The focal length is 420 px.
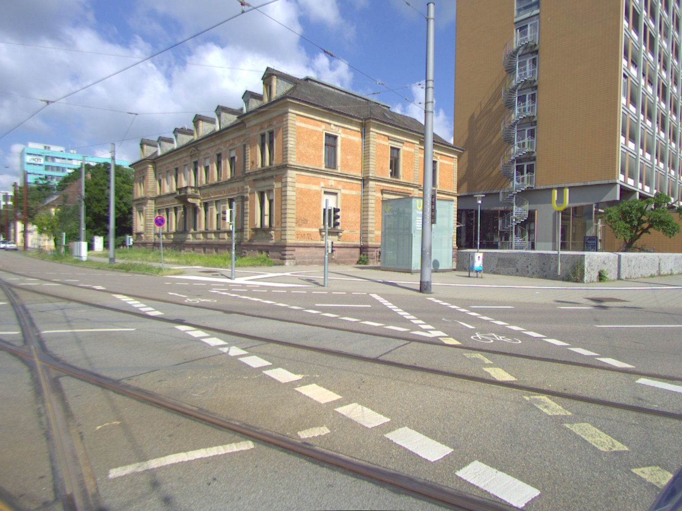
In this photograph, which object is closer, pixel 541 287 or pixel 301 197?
pixel 541 287

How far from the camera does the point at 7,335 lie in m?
6.75

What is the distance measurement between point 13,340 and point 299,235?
906 inches

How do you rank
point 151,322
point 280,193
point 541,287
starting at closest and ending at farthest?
point 151,322 → point 541,287 → point 280,193

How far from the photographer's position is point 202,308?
966cm

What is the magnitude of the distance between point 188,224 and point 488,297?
35.9m

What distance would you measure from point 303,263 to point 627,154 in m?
33.5

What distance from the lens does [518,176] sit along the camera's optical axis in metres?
44.2

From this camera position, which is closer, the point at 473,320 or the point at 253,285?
the point at 473,320

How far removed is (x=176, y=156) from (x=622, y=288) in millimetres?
42621

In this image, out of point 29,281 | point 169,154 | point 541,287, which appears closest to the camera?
point 29,281

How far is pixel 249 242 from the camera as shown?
32.0 m

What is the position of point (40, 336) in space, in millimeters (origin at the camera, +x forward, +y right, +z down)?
(6729, -4608, 1192)

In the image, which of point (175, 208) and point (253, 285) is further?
point (175, 208)

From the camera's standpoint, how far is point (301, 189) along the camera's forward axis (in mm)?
29193

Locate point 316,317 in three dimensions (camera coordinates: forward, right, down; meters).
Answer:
(8.60, -0.50, 1.21)

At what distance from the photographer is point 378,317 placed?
891 cm

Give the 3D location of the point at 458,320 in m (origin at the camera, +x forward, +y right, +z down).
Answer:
(8.86, 2.48, 1.31)

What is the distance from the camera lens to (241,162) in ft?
115

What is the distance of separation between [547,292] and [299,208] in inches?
703

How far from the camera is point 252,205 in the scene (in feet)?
105

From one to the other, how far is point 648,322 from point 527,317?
2.59 metres

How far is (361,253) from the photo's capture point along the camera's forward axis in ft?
107
